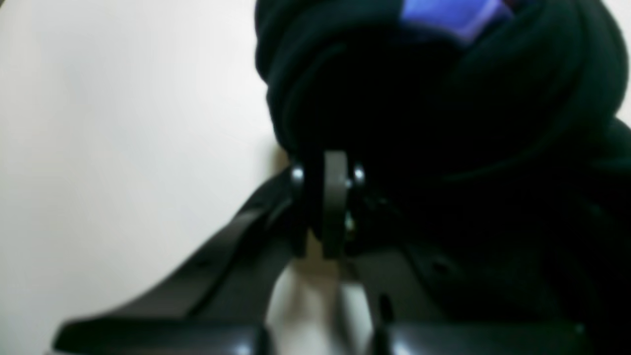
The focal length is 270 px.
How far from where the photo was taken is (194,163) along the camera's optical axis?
165 millimetres

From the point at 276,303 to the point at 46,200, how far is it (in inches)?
6.28

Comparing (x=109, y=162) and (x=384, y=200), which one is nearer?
(x=384, y=200)

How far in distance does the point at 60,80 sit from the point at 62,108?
25mm

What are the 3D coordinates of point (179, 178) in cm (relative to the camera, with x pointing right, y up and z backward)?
(-8.6, 0.1, -16.3)

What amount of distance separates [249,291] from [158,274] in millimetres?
108

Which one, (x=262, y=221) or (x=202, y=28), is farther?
(x=202, y=28)

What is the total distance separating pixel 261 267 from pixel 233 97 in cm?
13.2

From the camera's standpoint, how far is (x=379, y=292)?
8.2cm

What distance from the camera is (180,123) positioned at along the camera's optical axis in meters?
0.17

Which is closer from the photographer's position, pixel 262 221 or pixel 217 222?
pixel 262 221

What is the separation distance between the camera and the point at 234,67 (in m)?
0.18

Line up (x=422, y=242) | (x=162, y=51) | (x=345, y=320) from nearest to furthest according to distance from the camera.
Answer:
1. (x=422, y=242)
2. (x=345, y=320)
3. (x=162, y=51)

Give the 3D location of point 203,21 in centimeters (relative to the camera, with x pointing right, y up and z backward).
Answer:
(-8.6, 11.6, -19.4)

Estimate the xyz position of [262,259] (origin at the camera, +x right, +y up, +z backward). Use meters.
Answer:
(-0.017, -0.023, -0.079)

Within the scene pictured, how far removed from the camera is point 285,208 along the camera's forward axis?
86 millimetres

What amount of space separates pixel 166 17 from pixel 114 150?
0.11 meters

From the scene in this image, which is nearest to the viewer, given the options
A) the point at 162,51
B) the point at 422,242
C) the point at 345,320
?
the point at 422,242

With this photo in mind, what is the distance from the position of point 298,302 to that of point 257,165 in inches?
3.17

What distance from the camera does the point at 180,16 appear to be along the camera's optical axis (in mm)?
197

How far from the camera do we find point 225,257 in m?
0.06

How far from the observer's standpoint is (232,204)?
156mm

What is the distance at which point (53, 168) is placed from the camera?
170 millimetres
